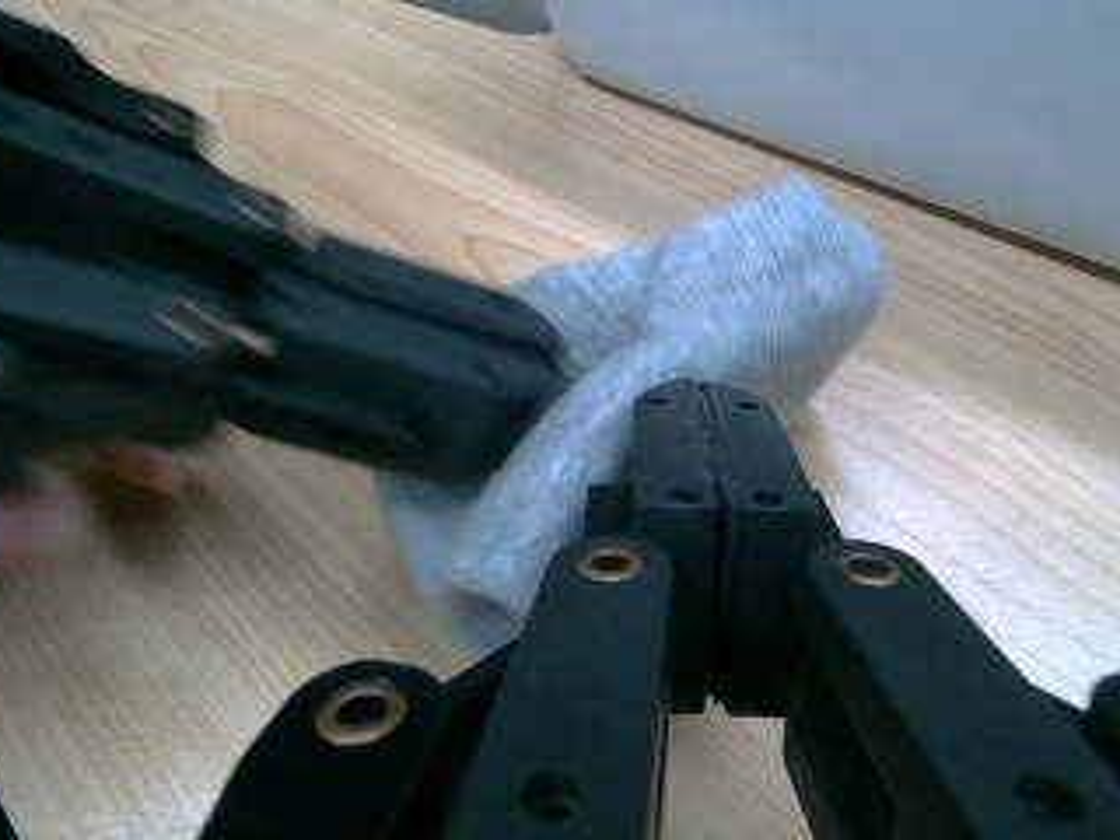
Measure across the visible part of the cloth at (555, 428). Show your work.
Physical size ≈ 7.4 cm
Opposite edges: (403, 548), (833, 211)
Size in pixels = √((833 − 403)² + (548 − 211)²) = 546 px
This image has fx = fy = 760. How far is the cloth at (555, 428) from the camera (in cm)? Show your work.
Depth = focal length × physical size / size in pixels = 760 × 7.4 / 546 = 10.3 cm
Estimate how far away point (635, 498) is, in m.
0.074
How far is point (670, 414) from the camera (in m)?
0.086
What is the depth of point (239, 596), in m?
0.143
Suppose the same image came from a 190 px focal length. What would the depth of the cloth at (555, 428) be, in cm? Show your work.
Depth = focal length × physical size / size in pixels = 190 × 7.4 / 546 = 2.6 cm
